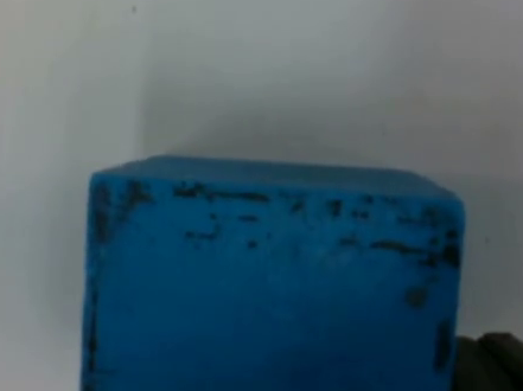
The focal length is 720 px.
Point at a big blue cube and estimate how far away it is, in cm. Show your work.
Pixel: (273, 308)
Opposite edges: (84, 304), (456, 320)
Span in the image = √((456 - 84)² + (320 - 304)²) = 372 px
True span ≈ 5.0 cm
Depth = focal length × true span / span in the image = 720 × 5.0 / 372 = 9.7 cm
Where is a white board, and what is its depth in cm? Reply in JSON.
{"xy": [233, 19], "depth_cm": 14.6}
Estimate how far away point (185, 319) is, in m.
0.099
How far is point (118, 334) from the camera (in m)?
0.101
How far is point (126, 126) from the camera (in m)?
0.151
